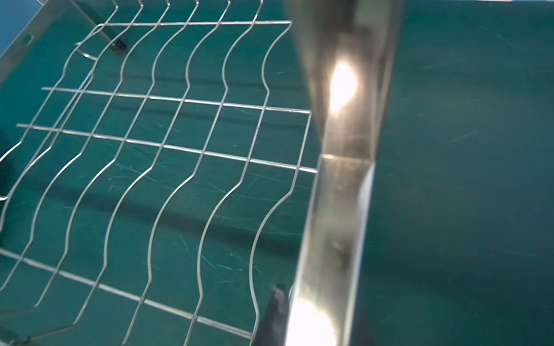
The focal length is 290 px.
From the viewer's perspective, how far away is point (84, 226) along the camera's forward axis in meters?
0.264

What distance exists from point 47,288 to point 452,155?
322mm

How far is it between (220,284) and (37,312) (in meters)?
0.150

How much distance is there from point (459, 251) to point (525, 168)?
71 millimetres

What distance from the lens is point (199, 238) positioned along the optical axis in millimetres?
230

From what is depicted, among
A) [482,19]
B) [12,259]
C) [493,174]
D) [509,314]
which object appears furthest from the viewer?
[12,259]

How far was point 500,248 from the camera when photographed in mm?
172

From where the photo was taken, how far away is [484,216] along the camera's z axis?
18.0cm

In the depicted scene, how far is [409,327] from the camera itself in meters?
0.175

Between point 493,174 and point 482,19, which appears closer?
point 493,174

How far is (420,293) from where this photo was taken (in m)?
0.178

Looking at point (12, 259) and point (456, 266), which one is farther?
point (12, 259)

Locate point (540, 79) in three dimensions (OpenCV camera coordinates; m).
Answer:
(0.200, -0.066, 0.195)

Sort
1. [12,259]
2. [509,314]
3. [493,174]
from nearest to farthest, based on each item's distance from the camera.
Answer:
1. [509,314]
2. [493,174]
3. [12,259]

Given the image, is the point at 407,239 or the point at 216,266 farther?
the point at 216,266

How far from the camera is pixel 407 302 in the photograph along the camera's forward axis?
0.587ft

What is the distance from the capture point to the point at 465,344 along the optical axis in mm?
164

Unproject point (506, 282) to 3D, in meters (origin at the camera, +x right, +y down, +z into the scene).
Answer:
(0.134, 0.060, 0.166)

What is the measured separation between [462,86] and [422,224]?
0.111 metres

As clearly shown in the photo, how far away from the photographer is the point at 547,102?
18.8cm

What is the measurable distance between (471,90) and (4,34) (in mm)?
608

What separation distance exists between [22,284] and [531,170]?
0.392 m

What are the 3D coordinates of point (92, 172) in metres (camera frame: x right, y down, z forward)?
(-0.167, -0.003, 0.280)
